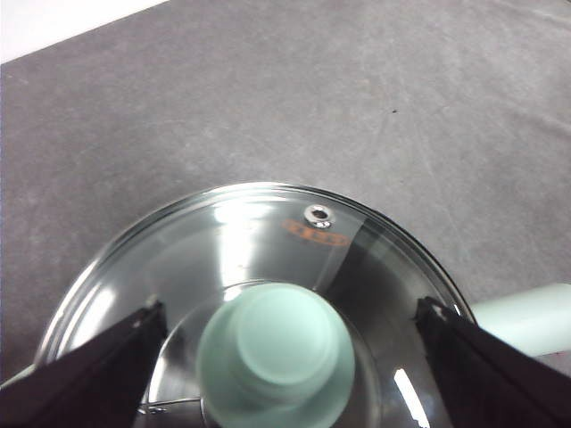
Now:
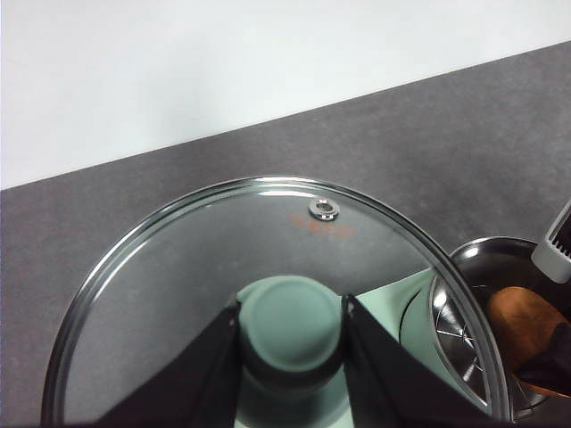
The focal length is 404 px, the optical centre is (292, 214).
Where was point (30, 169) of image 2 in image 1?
out of view
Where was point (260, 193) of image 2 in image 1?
moved
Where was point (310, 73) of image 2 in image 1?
out of view
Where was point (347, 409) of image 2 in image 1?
moved
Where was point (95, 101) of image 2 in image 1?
out of view
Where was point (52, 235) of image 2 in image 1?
out of view
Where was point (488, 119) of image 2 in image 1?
[274, 33]
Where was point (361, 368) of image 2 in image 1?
on the gripper
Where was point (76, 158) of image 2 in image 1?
out of view
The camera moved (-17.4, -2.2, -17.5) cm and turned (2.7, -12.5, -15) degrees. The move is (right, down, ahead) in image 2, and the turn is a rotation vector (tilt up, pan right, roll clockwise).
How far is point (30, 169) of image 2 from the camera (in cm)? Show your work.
In image 1: out of view, so can't triangulate
Depth ~ 52.1 cm
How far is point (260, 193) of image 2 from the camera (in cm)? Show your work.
In image 1: it moved, so can't triangulate
Depth ~ 17.3 cm
